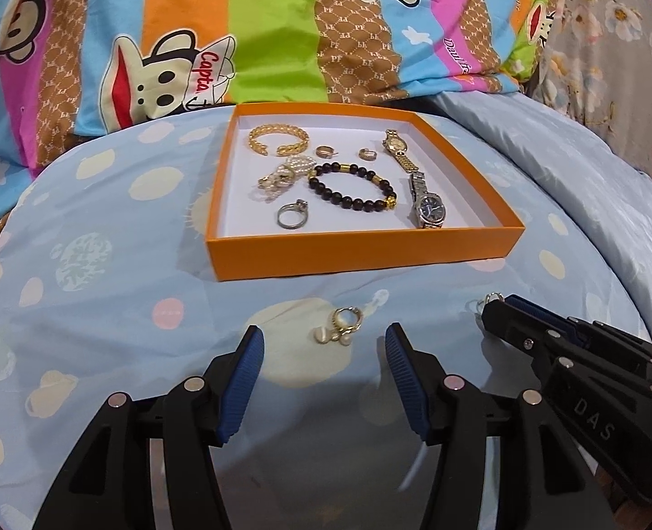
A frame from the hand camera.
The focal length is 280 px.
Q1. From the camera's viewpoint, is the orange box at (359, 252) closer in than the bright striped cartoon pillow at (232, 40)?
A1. Yes.

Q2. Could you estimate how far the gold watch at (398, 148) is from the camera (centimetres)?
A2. Approx. 25.4 centimetres.

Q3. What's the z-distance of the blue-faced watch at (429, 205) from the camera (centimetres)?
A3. Approx. 18.7 centimetres.

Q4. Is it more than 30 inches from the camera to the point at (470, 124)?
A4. No.

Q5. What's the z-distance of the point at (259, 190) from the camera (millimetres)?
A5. Approx. 197 millimetres.

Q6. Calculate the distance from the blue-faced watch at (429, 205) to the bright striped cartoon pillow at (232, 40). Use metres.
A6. Approx. 0.367 metres.

